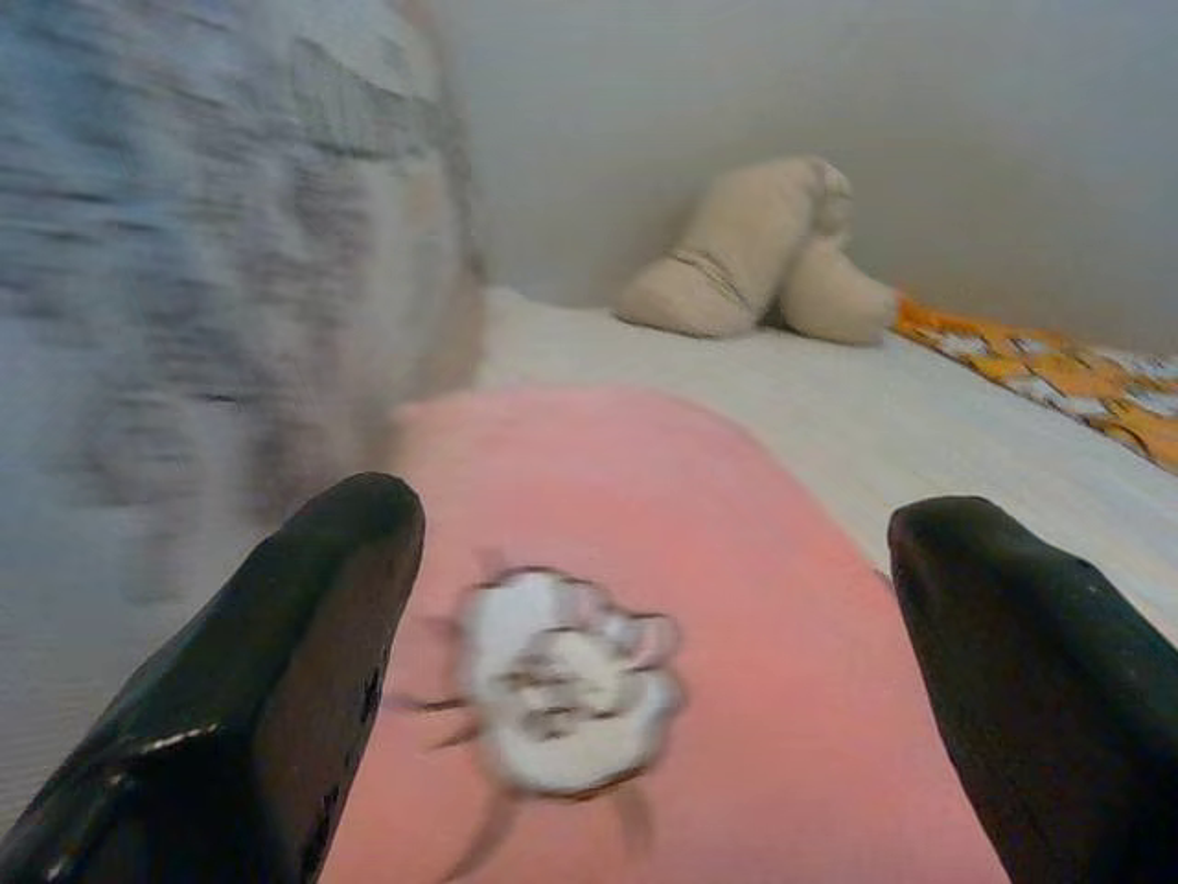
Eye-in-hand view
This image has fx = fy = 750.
The white round emblem is at a depth of 23.4 centimetres.
The estimated width of the white round emblem is 7.1 centimetres.
